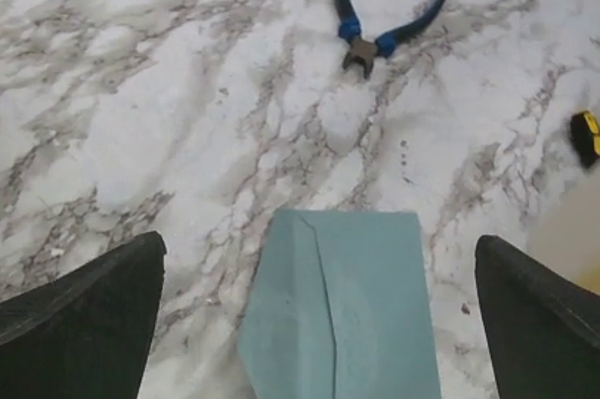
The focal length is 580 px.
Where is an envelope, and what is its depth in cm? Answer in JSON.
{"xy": [334, 337], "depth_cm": 44.4}
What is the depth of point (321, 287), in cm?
45.8
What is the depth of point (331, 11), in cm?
57.1
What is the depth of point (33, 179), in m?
0.43
